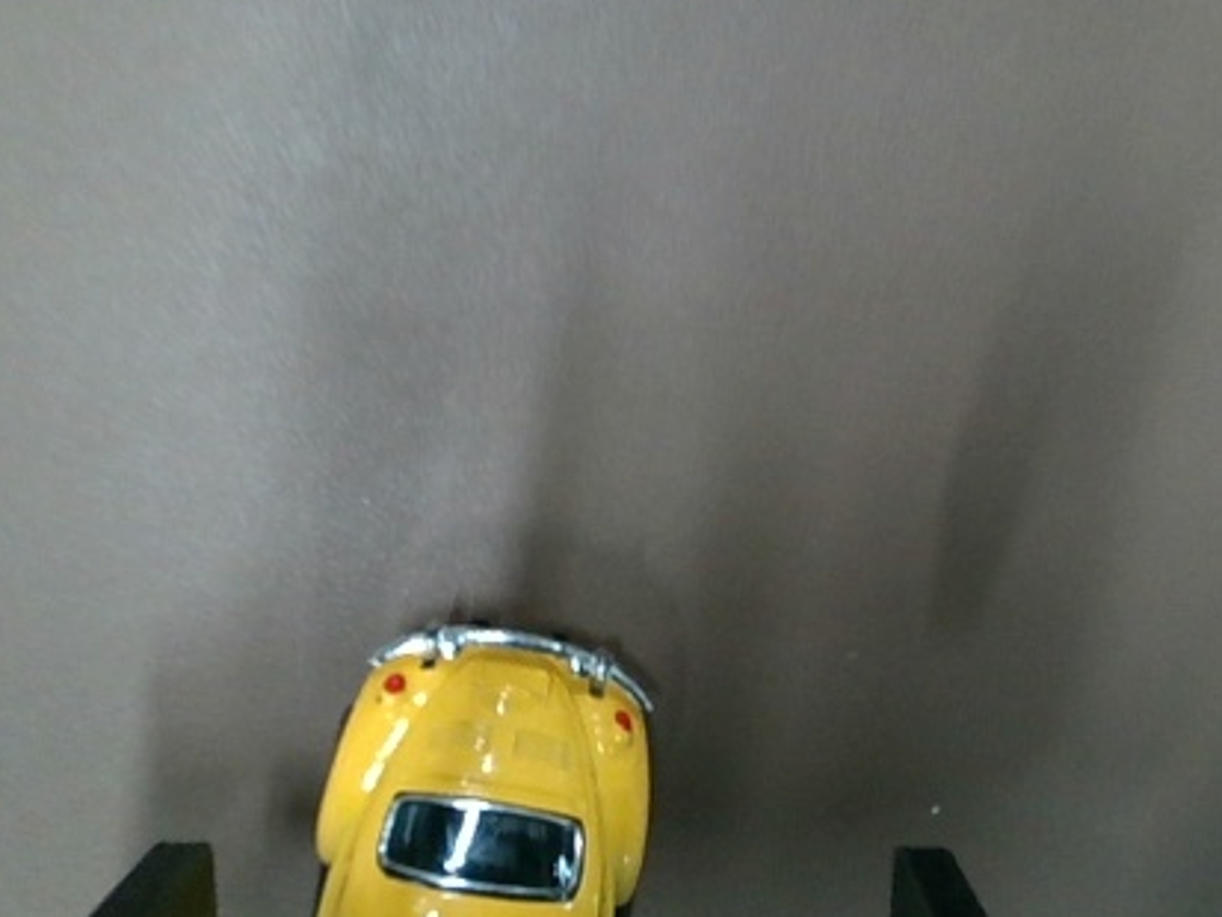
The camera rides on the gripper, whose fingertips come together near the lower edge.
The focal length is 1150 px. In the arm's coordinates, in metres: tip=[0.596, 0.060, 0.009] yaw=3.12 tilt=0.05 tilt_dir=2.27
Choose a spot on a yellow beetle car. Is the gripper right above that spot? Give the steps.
Yellow beetle car: at (486, 785)
Going straight down, the gripper lands at: (558, 875)
Error right in the picture ≈ -0.007 m
Error up in the picture ≈ 0.022 m
Picture right, in the arm's axes = (cos(yaw), sin(yaw)) = (cos(3.12), sin(3.12)) = (-1.000, 0.022)
Picture up, in the arm's axes = (-sin(yaw), cos(yaw)) = (-0.022, -1.000)
Move = error right · picture right + error up · picture up = -0.007 · (-1.000, 0.022) + 0.022 · (-0.022, -1.000) = (0.007, -0.022) m
Goal = tip + move = (0.596, 0.060) + (0.007, -0.022) = (0.603, 0.038) m
Length of the move = √(0.007² + (-0.022)²) = 0.023 m
Lined up (within 0.02 m)? 0.023 ≥ 0.02, so no
